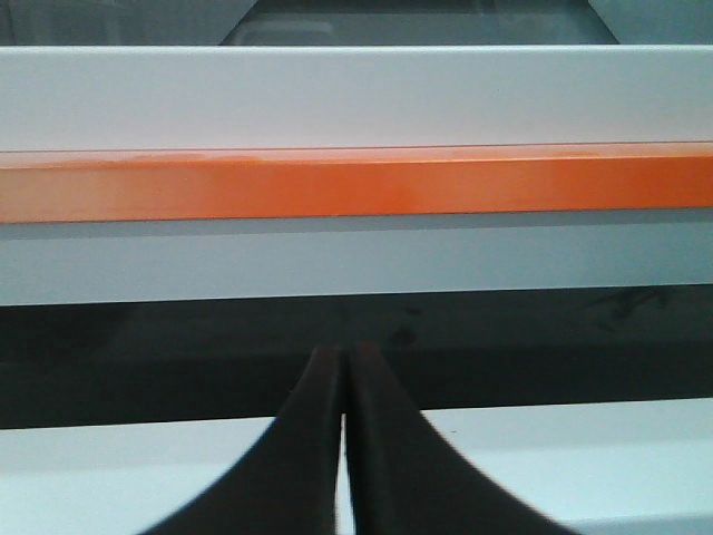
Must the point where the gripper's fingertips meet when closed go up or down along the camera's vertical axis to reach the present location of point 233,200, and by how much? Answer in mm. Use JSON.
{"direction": "up", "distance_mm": 45}

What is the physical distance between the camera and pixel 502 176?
206 mm

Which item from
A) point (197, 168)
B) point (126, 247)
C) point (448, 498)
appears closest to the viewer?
point (448, 498)

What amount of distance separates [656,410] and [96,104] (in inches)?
10.75

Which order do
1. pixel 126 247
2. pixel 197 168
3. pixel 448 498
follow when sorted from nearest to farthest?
1. pixel 448 498
2. pixel 197 168
3. pixel 126 247

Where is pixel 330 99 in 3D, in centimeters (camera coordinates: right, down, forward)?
(-0.5, -5.2, 20.2)

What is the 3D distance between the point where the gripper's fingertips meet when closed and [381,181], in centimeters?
9.8

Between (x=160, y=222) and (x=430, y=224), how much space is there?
0.351ft

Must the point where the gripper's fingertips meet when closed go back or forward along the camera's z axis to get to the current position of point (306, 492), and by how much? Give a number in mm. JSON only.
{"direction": "back", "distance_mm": 55}

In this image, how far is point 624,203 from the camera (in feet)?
0.677

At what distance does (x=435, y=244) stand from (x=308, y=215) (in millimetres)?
58

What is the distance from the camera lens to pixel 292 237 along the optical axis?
0.732 feet

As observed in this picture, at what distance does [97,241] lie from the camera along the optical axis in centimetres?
21.4

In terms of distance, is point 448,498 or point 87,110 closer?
point 448,498

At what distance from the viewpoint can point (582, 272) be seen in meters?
0.243

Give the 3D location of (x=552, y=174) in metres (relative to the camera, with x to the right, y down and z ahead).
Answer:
(0.077, -0.025, 0.205)

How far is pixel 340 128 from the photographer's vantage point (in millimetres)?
171

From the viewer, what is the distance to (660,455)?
23.3 cm

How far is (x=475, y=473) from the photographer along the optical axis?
68 millimetres

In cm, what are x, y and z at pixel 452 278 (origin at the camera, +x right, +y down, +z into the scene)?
(4.7, 1.6, 23.8)

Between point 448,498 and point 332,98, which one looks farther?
point 332,98

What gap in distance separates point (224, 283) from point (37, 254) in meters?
0.072

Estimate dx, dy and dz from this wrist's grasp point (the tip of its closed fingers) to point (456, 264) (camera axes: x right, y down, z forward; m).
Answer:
(0.048, -0.020, 0.114)

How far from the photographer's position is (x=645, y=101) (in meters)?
0.215

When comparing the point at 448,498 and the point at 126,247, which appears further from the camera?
the point at 126,247

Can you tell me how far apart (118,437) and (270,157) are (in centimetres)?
14.3

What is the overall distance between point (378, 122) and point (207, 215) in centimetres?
7.1
